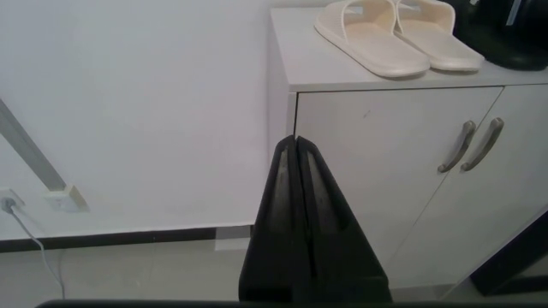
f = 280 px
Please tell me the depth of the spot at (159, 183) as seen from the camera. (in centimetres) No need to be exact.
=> approximately 68 centimetres
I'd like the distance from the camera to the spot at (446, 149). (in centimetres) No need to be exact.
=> approximately 35 centimetres
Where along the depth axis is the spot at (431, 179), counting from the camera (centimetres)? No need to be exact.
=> approximately 38 centimetres
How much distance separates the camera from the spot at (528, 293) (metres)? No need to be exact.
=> approximately 0.77 metres
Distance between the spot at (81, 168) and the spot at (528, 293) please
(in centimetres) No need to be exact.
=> approximately 122 centimetres
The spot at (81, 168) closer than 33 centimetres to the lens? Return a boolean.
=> false
